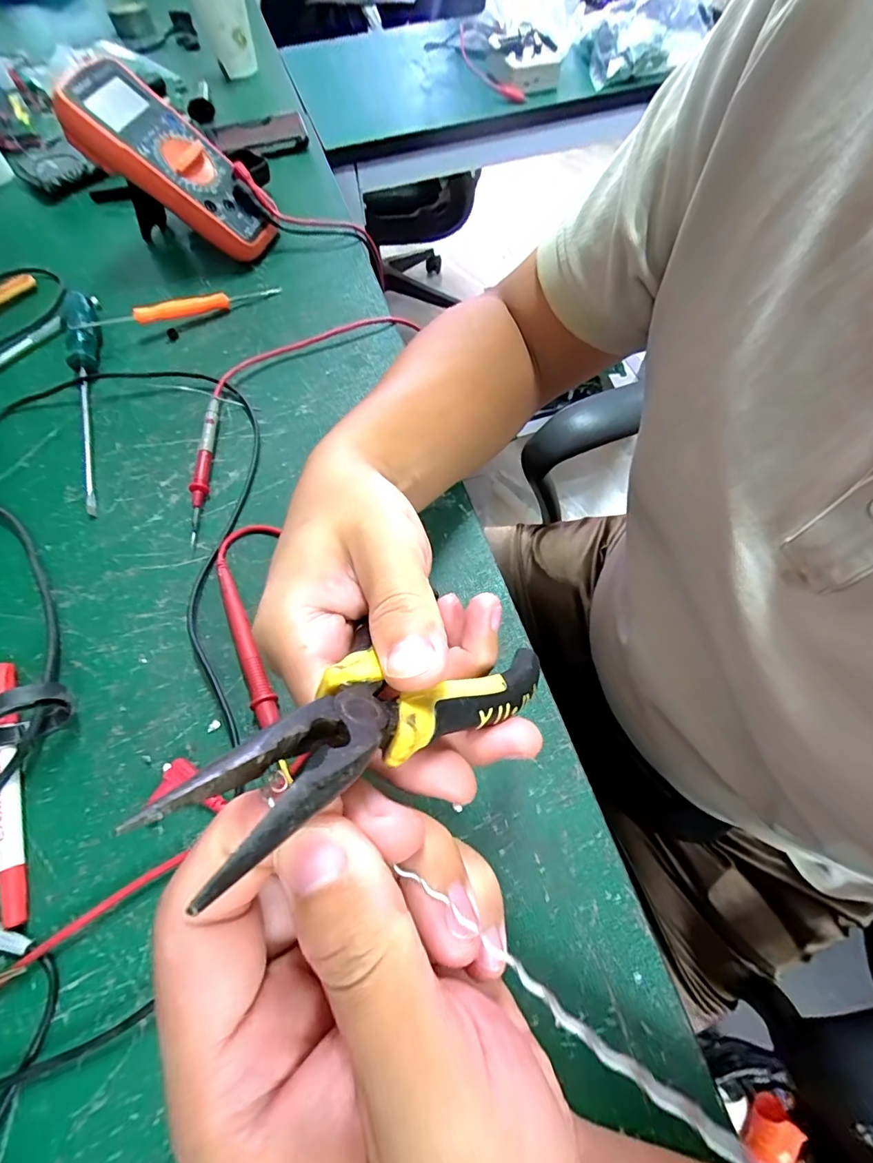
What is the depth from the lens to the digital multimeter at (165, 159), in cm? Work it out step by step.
Opposite edges: (64, 74), (267, 250)
Actual span parallel to the image plane: about 24.1 cm
Span in the image = sqrt((267 - 64)^2 + (250 - 74)^2) = 269 px
Focal length: about 480 px
Distance = focal length * actual span / span in the image = 480 * 24.1 / 269 = 43.0 cm
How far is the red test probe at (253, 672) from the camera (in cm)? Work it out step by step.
Opposite edges: (269, 528), (283, 782)
Actual span parallel to the image plane: about 14.8 cm
Span in the image = sqrt((283 - 269)^2 + (782 - 528)^2) = 254 px
Distance = focal length * actual span / span in the image = 480 * 14.8 / 254 = 28.0 cm
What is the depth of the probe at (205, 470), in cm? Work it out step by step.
Opposite edges: (213, 394), (192, 547)
Actual span parallel to the image plane: about 11.2 cm
Span in the image = sqrt((213 - 192)^2 + (547 - 394)^2) = 154 px
Distance = focal length * actual span / span in the image = 480 * 11.2 / 154 = 34.9 cm
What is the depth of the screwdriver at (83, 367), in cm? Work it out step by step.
Opposite edges: (75, 290), (96, 515)
Actual span parallel to the image plane: about 17.9 cm
Span in the image = sqrt((96 - 75)^2 + (515 - 290)^2) = 226 px
Distance = focal length * actual span / span in the image = 480 * 17.9 / 226 = 38.0 cm
